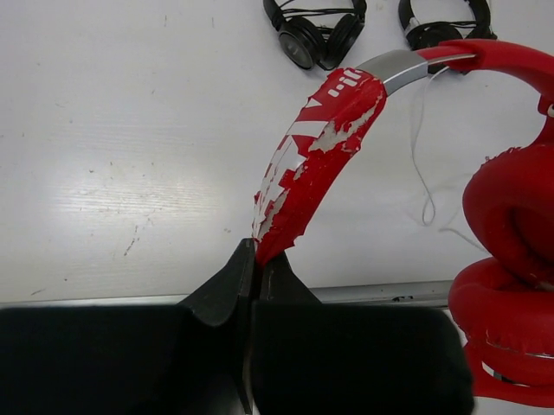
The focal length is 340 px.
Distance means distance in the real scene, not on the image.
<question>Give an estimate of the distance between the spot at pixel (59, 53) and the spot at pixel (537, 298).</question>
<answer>54.3 cm</answer>
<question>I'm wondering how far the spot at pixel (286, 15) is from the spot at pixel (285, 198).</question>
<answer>45.4 cm</answer>
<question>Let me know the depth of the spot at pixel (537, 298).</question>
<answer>15.5 cm</answer>
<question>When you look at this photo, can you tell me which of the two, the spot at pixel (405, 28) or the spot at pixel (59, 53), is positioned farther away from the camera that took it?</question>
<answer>The spot at pixel (405, 28)</answer>
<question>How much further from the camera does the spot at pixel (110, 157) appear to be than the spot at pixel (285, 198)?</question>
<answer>32.9 cm</answer>
